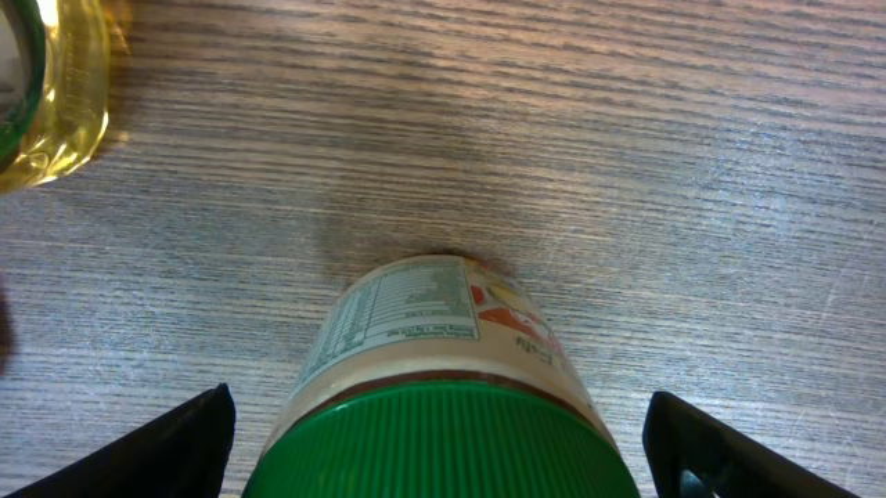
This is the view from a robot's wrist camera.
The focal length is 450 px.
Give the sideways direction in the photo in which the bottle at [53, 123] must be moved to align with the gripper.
Right

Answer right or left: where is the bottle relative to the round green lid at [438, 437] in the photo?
Left

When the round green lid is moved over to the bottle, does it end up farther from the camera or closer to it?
Farther

